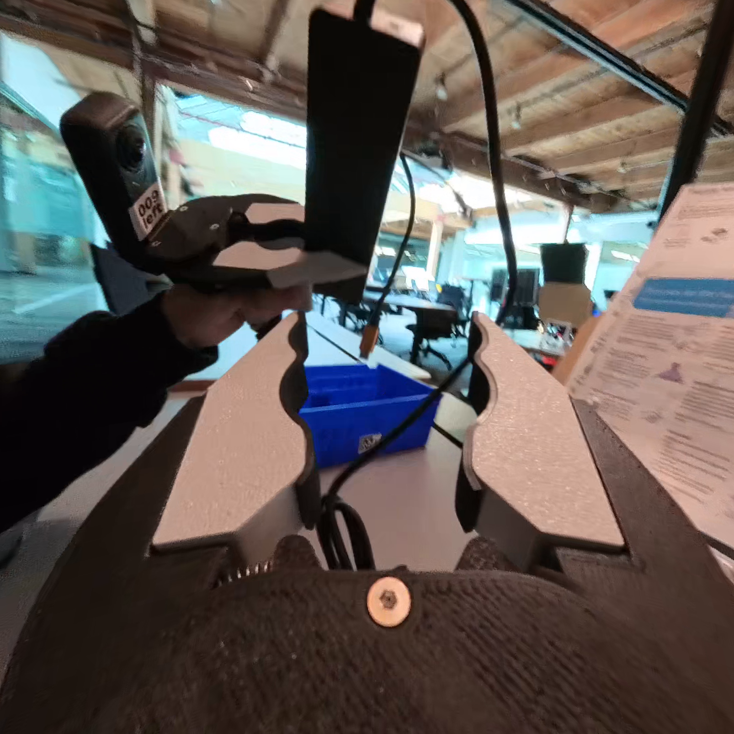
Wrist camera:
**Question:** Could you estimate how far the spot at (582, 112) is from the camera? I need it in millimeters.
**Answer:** About 4463 mm

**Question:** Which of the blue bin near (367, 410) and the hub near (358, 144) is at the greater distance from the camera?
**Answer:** The blue bin

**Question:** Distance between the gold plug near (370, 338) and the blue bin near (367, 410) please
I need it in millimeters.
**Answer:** About 363 mm

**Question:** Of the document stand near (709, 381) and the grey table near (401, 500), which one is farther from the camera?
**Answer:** The grey table

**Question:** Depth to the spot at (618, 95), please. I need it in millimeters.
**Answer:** About 4030 mm

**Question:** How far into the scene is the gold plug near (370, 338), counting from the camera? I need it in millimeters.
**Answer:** About 898 mm

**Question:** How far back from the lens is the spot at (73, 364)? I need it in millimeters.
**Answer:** About 294 mm

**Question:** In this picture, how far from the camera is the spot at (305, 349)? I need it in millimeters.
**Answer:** About 124 mm

